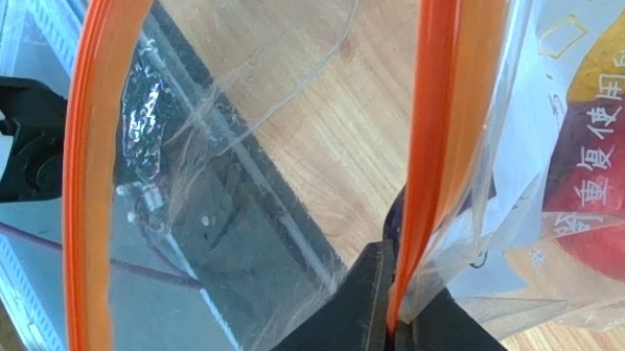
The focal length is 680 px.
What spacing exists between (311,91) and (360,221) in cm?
9.2

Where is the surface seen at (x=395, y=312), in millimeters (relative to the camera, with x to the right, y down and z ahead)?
(13, 21, 102)

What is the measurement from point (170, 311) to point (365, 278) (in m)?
0.562

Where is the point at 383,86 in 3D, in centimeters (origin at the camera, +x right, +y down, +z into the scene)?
(4.4, -5.4, 40.4)

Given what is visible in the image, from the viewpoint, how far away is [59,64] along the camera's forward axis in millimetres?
709

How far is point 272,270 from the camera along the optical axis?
52.4 cm

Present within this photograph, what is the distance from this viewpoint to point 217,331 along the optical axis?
59.8 centimetres

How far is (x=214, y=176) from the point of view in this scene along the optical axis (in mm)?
551

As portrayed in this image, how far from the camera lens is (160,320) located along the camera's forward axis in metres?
0.672

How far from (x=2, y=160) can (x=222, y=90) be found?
0.156 metres

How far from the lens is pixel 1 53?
2.644 ft

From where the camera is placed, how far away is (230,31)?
1.647ft

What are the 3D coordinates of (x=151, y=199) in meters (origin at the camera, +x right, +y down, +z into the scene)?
(-0.144, 0.021, 0.633)

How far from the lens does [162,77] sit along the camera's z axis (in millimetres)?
577

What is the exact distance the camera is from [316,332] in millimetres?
96

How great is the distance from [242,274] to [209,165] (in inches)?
3.60
